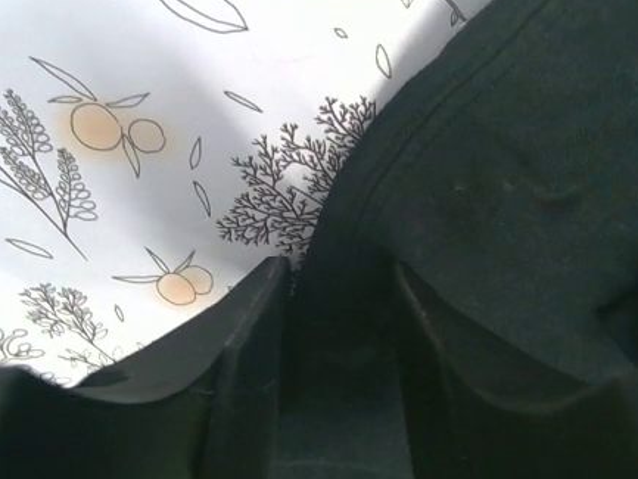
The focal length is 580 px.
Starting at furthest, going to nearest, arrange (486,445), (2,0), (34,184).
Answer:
1. (34,184)
2. (2,0)
3. (486,445)

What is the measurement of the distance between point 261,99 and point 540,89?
0.061 meters

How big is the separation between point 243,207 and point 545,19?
0.080 metres

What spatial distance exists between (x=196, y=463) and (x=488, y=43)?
97 mm

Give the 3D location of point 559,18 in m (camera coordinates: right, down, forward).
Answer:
(0.050, -0.046, 0.115)

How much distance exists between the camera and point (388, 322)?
159 mm

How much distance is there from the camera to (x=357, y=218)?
0.140 metres

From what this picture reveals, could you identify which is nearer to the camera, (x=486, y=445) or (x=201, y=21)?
(x=486, y=445)

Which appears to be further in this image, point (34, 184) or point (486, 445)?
point (34, 184)

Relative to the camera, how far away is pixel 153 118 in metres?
0.128

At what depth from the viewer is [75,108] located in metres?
0.126

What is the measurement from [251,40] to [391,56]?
0.099ft

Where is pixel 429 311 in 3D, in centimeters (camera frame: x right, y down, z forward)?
(2.0, 1.3, 10.6)

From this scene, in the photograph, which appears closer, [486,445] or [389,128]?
[486,445]

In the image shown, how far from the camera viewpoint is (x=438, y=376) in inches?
3.26

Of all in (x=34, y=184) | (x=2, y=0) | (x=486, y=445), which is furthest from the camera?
(x=34, y=184)

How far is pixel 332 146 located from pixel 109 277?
2.66 inches

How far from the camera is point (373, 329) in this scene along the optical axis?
161 millimetres

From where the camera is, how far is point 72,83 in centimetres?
12.3

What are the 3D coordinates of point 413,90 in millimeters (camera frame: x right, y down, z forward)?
(21, -33, 125)

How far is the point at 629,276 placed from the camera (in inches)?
6.09

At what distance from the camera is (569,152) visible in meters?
0.133
